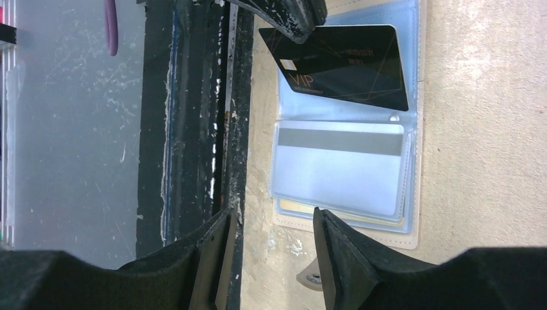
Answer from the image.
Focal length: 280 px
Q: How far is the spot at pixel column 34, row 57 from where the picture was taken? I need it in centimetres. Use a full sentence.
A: Along the camera's viewing axis, the spot at pixel column 34, row 57 is 46.9cm out.
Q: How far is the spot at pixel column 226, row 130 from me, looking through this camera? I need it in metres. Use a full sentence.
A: The spot at pixel column 226, row 130 sits 0.252m from the camera.
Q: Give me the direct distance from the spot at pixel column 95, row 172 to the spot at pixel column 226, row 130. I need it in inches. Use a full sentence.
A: The actual distance between the spot at pixel column 95, row 172 and the spot at pixel column 226, row 130 is close to 8.9in.
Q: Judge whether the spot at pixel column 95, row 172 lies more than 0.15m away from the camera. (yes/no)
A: Yes.
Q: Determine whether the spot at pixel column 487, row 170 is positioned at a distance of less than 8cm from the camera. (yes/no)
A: No.
